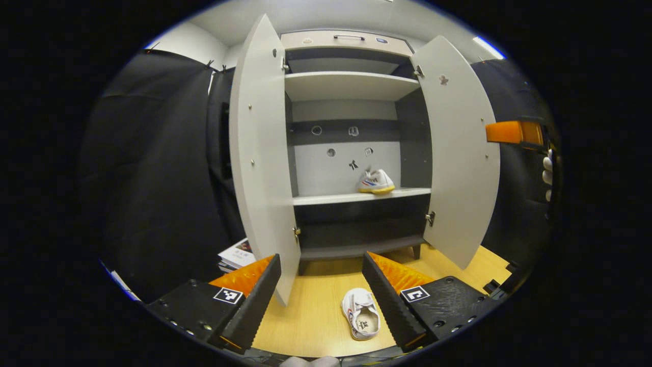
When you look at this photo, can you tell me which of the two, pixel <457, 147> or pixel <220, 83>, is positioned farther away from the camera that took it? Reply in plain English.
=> Pixel <220, 83>, it's more distant.
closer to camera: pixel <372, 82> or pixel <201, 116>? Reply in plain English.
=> Pixel <372, 82> is closest.
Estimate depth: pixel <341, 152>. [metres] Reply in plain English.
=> 0.66 m.
